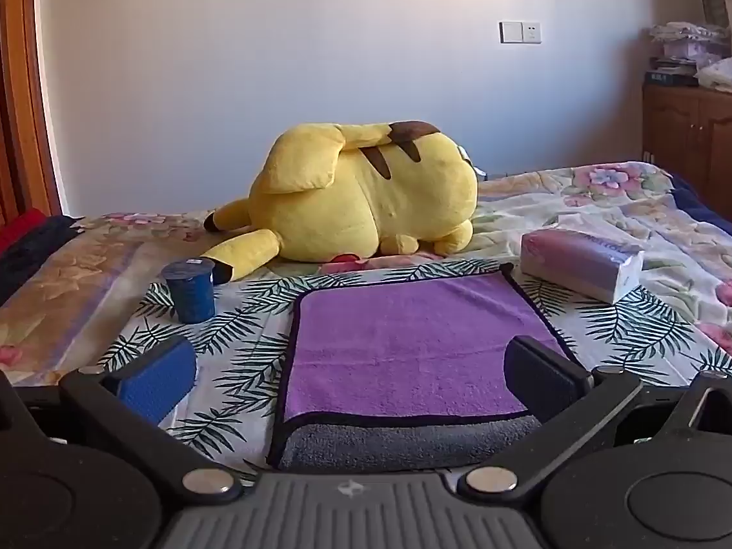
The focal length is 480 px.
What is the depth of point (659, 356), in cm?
41.1
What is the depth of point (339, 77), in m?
1.691
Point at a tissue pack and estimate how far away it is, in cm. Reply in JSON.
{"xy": [581, 263], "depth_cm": 55.3}
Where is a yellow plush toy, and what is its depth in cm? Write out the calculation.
Position in the image: (362, 194)
Edge pixels: (332, 123), (347, 254)
Span in the image = √((347 − 332)² + (254 − 123)²) = 132 px
True span ≈ 21.5 cm
Depth = focal length × true span / span in the image = 480 × 21.5 / 132 = 78.2 cm
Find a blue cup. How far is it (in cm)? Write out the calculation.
Position in the image: (191, 290)
Edge pixels: (186, 259), (200, 322)
Span in the image = √((200 − 186)² + (322 − 259)²) = 65 px
True span ≈ 8.0 cm
Depth = focal length × true span / span in the image = 480 × 8.0 / 65 = 59.1 cm
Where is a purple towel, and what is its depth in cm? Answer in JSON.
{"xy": [406, 350], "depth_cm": 47.8}
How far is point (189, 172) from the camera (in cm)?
177.1
